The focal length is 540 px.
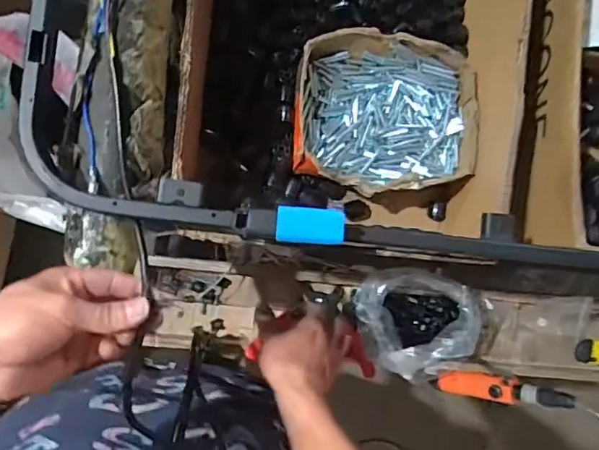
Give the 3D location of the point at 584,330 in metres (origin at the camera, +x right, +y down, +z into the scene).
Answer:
(0.449, 0.166, 0.848)

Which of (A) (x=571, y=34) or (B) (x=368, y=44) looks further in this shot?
(B) (x=368, y=44)

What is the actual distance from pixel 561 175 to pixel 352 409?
1.15 meters

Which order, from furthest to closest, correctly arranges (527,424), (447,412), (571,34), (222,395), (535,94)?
(527,424) > (447,412) > (222,395) > (535,94) > (571,34)

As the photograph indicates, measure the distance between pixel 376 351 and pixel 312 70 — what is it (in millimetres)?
389

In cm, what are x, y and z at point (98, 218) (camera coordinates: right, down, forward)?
(-17.4, -0.5, 46.6)

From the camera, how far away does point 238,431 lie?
24.53 inches

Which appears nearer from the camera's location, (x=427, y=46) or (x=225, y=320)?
(x=427, y=46)

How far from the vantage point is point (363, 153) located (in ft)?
1.99

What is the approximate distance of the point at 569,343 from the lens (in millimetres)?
852

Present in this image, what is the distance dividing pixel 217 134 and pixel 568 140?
0.37 meters

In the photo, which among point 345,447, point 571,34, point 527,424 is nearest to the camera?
point 345,447

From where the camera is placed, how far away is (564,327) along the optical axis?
0.85 m

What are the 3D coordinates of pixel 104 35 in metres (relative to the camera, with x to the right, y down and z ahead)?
(-0.169, -0.164, 0.466)

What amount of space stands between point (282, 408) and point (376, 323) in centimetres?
25.2

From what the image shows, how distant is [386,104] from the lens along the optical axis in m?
0.62

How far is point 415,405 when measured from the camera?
1397 mm

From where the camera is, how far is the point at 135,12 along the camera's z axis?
18.55 inches

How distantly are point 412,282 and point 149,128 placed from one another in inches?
17.61

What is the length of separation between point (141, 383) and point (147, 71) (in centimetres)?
54.5

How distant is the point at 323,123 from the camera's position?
0.61 metres

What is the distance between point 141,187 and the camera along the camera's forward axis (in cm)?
47.2

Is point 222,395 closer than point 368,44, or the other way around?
point 368,44
